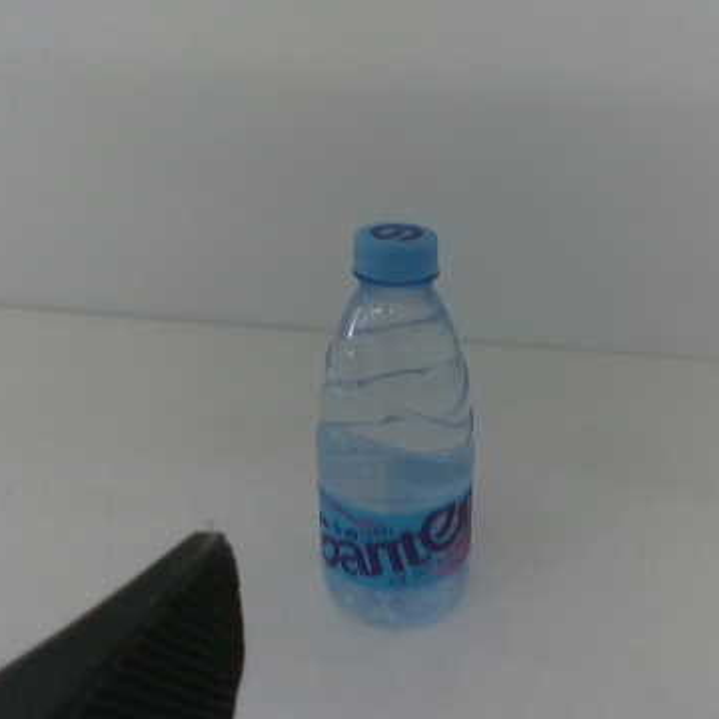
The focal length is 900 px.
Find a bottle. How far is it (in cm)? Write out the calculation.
Pixel: (396, 412)
Edge pixels: (320, 425), (472, 425)
Size in pixels = 472 - 320 = 152 px
Physical size: about 5.9 cm
Distance from the camera = focal length * physical size / size in pixels = 900 * 5.9 / 152 = 34.9 cm
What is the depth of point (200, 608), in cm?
10.2
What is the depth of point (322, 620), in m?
0.382
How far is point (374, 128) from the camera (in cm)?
59.8
